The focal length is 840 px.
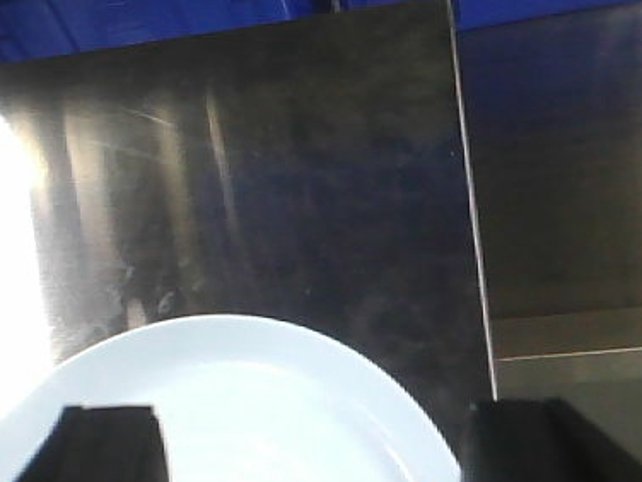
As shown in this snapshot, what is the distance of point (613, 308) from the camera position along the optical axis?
2.431 feet

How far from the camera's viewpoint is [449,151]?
35.1 cm

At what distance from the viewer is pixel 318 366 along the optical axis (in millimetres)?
289

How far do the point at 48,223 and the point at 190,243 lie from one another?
6.9cm

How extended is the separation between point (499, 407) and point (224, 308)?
0.227 meters

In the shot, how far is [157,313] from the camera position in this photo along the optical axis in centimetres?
33.3

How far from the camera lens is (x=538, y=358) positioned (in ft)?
2.338

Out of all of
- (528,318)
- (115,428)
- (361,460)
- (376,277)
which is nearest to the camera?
(115,428)

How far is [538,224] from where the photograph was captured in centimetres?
81.9

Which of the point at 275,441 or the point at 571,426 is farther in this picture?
the point at 275,441

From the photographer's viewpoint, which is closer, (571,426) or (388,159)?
(571,426)

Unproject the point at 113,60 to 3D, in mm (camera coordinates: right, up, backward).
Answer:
(-104, 91, -425)

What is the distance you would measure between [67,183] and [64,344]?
84 millimetres

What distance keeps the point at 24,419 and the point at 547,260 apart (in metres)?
0.584

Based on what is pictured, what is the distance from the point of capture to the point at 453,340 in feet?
0.985

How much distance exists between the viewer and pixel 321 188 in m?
0.353

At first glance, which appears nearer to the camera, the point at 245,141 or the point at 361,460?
the point at 361,460

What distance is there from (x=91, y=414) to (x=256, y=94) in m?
0.300

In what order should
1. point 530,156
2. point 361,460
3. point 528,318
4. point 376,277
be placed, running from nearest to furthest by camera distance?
point 361,460 → point 376,277 → point 528,318 → point 530,156

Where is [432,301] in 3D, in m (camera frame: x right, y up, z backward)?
(0.041, -0.022, -0.311)

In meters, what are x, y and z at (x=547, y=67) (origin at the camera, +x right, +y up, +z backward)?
(0.247, 0.190, -0.938)

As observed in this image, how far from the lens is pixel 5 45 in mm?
936

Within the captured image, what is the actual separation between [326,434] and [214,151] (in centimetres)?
14.7
